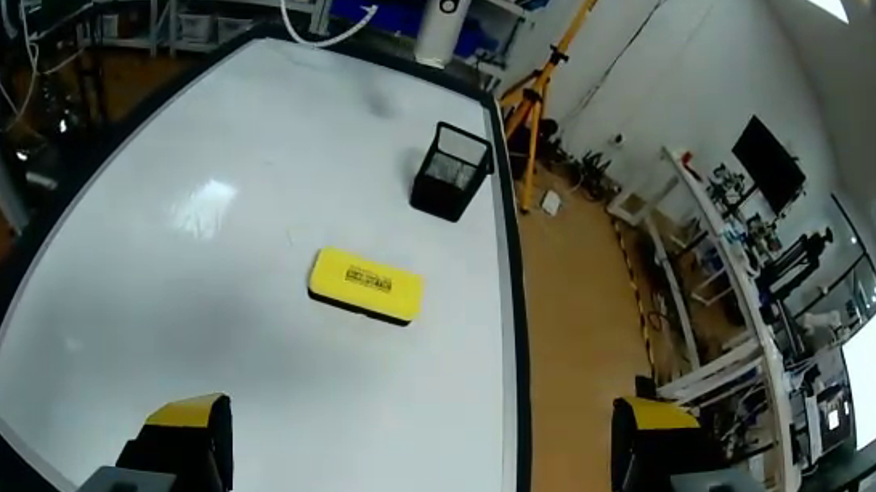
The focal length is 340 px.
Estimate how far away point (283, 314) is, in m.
0.300
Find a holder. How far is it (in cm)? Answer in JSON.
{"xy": [448, 172], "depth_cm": 40.0}
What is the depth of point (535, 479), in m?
1.018
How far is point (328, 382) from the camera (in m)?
0.279
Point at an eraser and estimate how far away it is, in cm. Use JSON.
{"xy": [365, 284], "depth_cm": 33.1}
